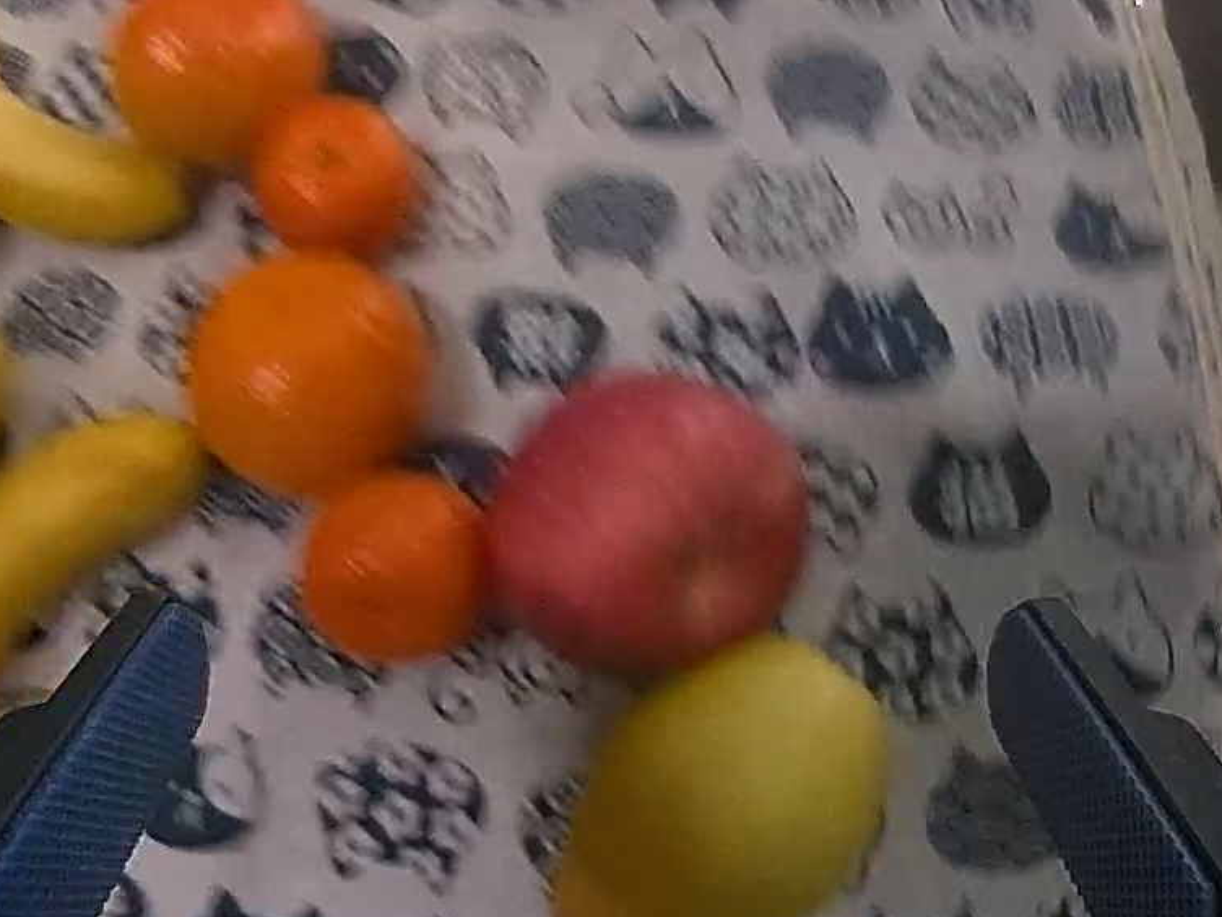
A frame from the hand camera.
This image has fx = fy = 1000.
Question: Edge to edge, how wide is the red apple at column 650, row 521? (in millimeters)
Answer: 69 millimeters.

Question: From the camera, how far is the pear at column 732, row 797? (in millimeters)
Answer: 178 millimeters.

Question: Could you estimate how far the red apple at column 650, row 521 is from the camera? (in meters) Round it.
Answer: 0.20 meters.

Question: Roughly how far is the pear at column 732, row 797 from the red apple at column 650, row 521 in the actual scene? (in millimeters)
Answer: 58 millimeters.

